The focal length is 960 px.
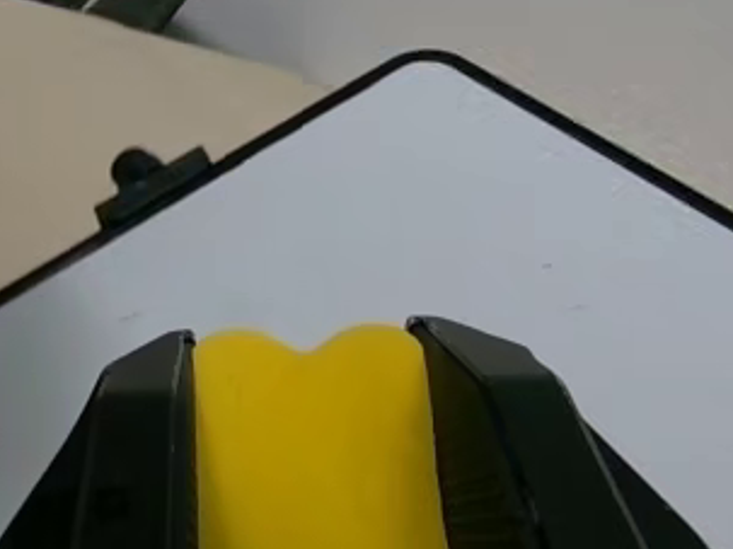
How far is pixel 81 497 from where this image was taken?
2.76 inches

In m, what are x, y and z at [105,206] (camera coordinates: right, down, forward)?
(-0.060, -0.016, 0.216)

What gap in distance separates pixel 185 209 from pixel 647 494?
0.512 ft

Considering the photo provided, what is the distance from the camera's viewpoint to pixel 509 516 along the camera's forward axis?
0.242 feet

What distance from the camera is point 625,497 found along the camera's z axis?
74 mm

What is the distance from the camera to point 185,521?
0.070m

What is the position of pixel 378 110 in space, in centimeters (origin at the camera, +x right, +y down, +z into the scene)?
(0.2, -3.9, 23.3)

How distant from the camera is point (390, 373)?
0.104 meters

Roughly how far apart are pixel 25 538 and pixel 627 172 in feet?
0.576

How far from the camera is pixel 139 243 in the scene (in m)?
0.210

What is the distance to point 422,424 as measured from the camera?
0.100 m

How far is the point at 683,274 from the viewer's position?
197mm

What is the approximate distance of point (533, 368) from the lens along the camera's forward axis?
0.294ft

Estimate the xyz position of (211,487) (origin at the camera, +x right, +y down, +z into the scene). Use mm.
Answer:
(-15, 21, 92)
